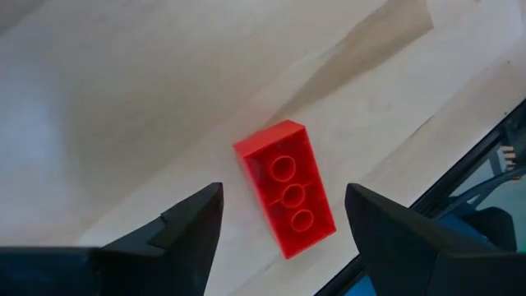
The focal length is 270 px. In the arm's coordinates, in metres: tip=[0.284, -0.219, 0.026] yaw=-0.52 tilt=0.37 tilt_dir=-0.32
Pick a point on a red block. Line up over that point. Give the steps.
Red block: pixel (274, 152)
Where the gripper would land: (269, 178)
Gap right in the image ≈ 0.002 m
Gap up in the image ≈ 0.013 m
Image right, in the arm's axes = (cos(yaw), sin(yaw)) = (cos(-0.52), sin(-0.52)) = (0.868, -0.497)
Image up, in the arm's axes = (-sin(yaw), cos(yaw)) = (0.497, 0.868)
Move = gap right × image right + gap up × image up = 0.002 × (0.868, -0.497) + 0.013 × (0.497, 0.868) = (0.008, 0.010) m
Target = tip + move = (0.284, -0.219) + (0.008, 0.010) = (0.292, -0.209) m
Length of the move = √(0.008² + 0.010²) = 0.013 m
Lined up to begin with (within 0.02 m)? 0.013 < 0.02, so yes
